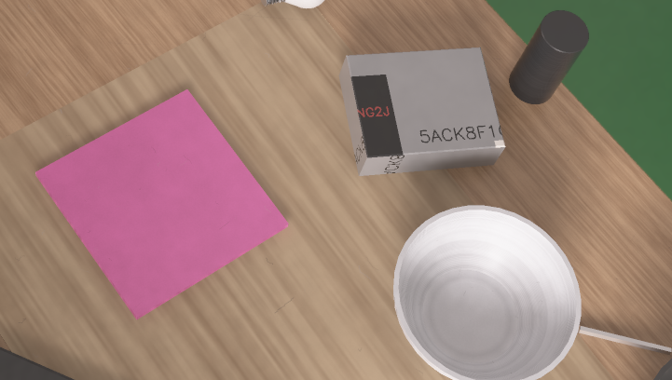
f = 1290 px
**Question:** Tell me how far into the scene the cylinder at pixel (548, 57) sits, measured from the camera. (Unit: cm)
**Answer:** Approx. 81.2 cm

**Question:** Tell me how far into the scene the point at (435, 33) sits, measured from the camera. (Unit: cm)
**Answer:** Approx. 87.2 cm

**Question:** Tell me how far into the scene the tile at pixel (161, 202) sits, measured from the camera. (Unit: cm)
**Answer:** Approx. 77.8 cm

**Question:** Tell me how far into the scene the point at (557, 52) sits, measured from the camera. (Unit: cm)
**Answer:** Approx. 80.4 cm

